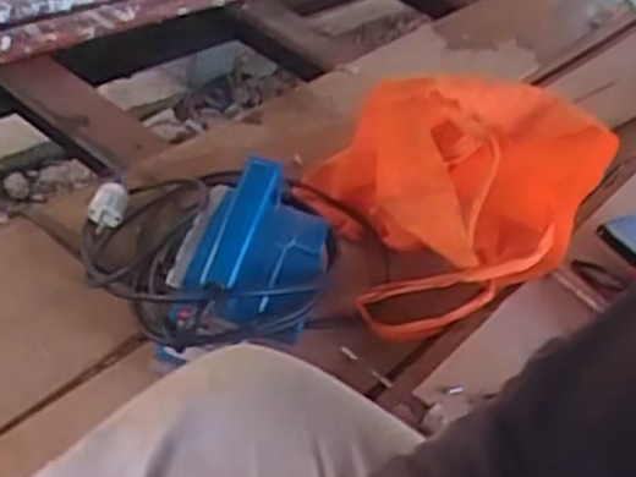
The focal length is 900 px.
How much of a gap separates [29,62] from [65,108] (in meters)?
0.12

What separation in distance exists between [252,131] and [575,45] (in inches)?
35.81

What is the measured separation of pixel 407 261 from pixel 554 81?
0.74 m

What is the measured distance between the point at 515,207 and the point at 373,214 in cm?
16.6

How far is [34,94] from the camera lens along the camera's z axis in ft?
3.89

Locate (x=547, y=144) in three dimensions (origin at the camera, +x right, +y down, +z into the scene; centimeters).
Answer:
(25.7, -10.5, 102.2)

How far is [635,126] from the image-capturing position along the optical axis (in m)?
1.59

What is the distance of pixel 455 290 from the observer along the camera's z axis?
3.304 feet

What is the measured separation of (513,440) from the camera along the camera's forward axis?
38.5 centimetres

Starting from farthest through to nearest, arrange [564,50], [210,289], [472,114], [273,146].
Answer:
1. [564,50]
2. [273,146]
3. [472,114]
4. [210,289]

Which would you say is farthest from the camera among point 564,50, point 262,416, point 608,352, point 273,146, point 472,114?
point 564,50

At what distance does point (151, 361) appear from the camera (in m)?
0.83

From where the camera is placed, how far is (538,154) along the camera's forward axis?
1.03 m

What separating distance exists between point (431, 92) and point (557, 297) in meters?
0.27

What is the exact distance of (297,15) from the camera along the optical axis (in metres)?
2.09

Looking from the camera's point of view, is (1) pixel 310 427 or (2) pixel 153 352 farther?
(2) pixel 153 352

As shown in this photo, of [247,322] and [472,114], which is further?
[472,114]

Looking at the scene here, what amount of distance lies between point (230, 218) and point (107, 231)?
0.621 feet

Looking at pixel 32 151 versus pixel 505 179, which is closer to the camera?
pixel 505 179

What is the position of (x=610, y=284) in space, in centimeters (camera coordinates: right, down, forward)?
(33.8, 5.3, 105.5)

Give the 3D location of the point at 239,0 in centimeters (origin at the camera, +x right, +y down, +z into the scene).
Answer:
(-15.3, -46.0, 173.4)

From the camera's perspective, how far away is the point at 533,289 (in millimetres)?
1004

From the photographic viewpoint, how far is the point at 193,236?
0.89 metres
